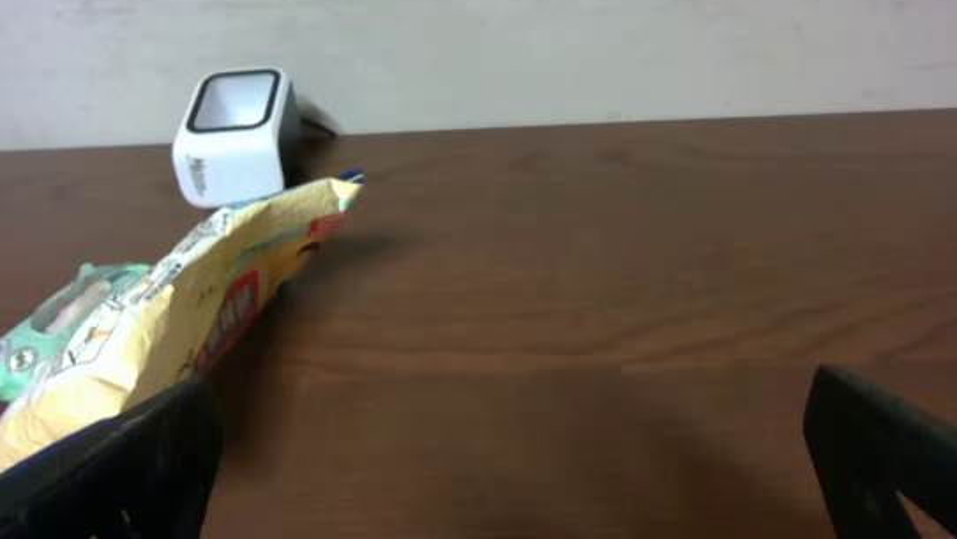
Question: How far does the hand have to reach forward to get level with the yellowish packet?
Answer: 14.0 cm in the pointing direction.

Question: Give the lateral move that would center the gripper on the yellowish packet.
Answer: It's 14.8 cm to the left.

